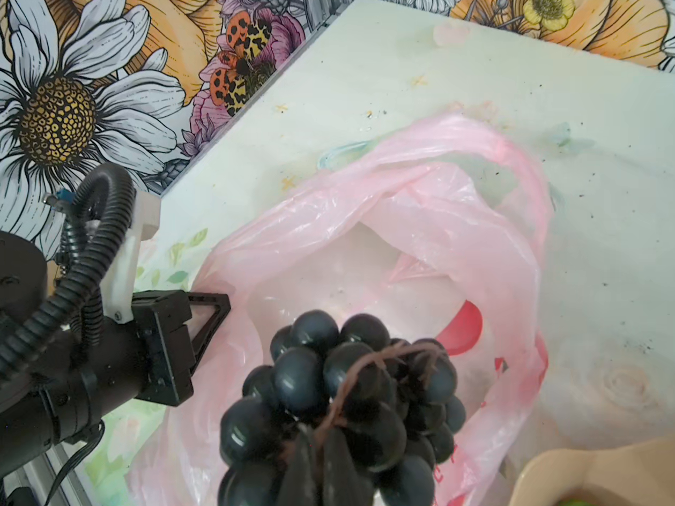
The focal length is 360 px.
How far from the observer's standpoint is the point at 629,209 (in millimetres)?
358

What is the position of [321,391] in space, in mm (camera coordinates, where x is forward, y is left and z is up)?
(104, 5, -37)

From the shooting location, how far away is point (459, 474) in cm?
23.9

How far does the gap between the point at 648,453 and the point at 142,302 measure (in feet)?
1.095

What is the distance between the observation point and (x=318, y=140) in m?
0.485

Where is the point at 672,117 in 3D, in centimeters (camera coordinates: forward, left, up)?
(38.9, -34.4, 13.2)

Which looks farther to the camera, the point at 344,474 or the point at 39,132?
the point at 39,132

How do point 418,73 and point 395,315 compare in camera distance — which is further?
point 418,73

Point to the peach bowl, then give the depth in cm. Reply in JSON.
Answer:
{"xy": [651, 464], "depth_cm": 23.8}

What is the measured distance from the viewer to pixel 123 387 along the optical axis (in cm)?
22.6

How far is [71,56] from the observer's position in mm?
401

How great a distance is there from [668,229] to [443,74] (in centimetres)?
29.4

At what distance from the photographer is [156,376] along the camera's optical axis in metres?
0.237

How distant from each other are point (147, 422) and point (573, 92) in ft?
1.915

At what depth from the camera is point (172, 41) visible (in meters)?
0.480

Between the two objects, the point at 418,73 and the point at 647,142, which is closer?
the point at 647,142

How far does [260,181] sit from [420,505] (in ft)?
1.391

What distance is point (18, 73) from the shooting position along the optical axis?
14.67 inches
